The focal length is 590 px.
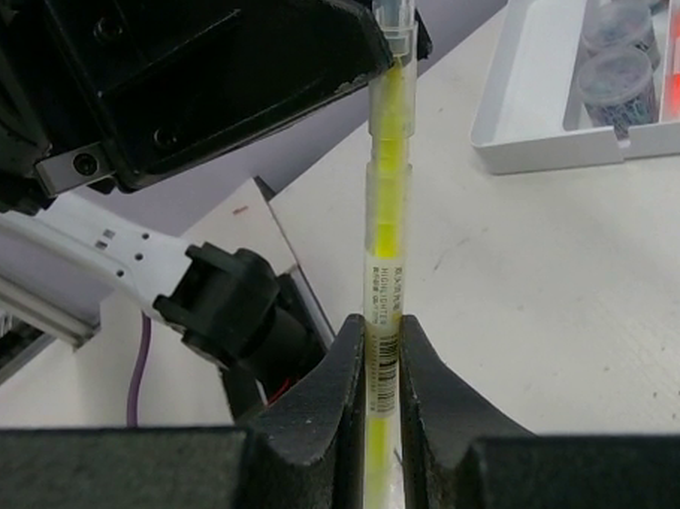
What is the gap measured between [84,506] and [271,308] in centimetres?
47.6

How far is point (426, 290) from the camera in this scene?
1.729 feet

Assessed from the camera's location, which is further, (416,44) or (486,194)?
(486,194)

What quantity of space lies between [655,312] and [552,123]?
0.739 feet

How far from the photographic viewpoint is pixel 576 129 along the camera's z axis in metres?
0.52

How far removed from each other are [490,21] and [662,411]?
0.51m

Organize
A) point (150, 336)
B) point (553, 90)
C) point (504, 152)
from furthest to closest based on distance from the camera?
1. point (150, 336)
2. point (553, 90)
3. point (504, 152)

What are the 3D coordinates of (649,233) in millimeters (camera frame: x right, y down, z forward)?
(239, -16, 434)

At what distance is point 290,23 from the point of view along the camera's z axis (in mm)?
117

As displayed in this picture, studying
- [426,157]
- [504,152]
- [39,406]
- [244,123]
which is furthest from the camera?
[39,406]

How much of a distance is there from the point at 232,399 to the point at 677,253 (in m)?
0.41

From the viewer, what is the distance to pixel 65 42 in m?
0.15

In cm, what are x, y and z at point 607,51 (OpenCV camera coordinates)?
(23.1, -17.6, 48.5)

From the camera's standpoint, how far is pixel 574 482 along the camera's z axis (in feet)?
0.10

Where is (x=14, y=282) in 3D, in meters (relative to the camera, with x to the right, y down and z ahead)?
(-0.380, 0.033, 0.717)

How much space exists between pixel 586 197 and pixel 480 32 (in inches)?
12.23

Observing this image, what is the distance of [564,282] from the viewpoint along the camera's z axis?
17.83 inches

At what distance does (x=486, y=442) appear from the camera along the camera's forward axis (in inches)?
1.32

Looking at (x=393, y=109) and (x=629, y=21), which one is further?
(x=629, y=21)

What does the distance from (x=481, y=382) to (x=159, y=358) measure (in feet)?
1.27

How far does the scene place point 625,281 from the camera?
0.42 meters

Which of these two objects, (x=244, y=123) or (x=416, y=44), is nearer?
(x=416, y=44)

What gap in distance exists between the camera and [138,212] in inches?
29.45
